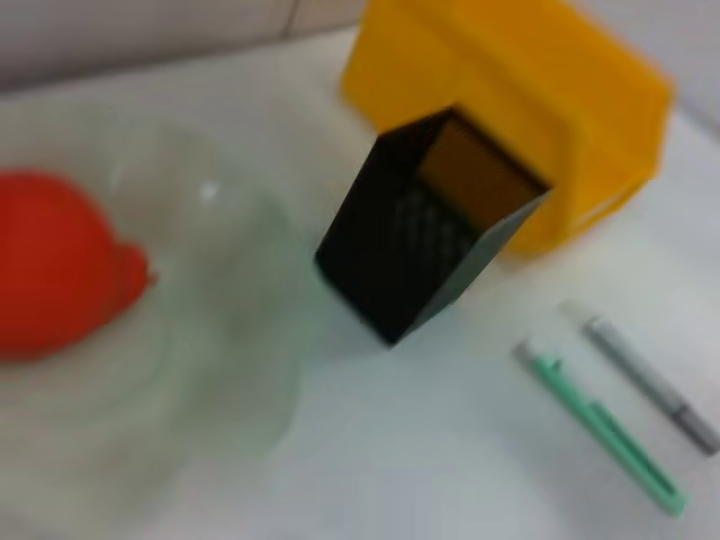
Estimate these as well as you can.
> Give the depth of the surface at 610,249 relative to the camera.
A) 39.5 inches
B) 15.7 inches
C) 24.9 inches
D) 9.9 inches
C
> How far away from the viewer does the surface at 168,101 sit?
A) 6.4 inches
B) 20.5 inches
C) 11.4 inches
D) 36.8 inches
B
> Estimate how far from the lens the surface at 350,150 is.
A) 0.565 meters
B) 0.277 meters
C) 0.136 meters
A
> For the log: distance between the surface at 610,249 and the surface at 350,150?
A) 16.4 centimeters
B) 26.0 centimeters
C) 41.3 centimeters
B
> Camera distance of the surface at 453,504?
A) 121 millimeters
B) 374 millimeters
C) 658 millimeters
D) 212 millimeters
B
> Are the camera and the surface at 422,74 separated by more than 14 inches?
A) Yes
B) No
A
